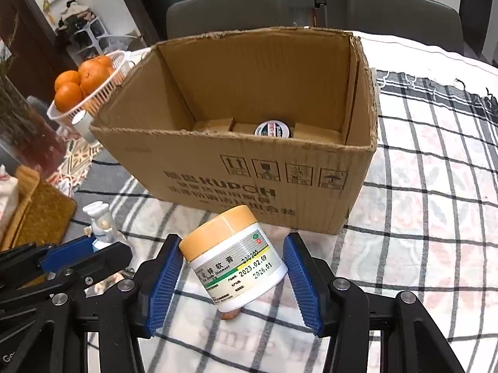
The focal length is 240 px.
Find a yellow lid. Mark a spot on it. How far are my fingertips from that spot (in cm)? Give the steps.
Where the fingertips would meet: at (234, 243), depth: about 12.9 cm
Yellow lid: at (236, 219), depth: about 10.1 cm
Forward = object depth - fingertip depth = 10.1 - 12.9 = -2.8 cm
Right of the fingertips: about 0.1 cm
Down from the fingertips: about -1.9 cm
Straight-line distance = sqrt(forward^2 + right^2 + down^2) = sqrt((-2.8)^2 + 0.1^2 + (-1.9)^2) = 3.4 cm
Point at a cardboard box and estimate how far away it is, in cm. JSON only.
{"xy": [180, 124], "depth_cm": 33.1}
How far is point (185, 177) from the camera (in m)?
0.206
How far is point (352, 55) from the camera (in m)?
0.179
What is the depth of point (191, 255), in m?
0.099
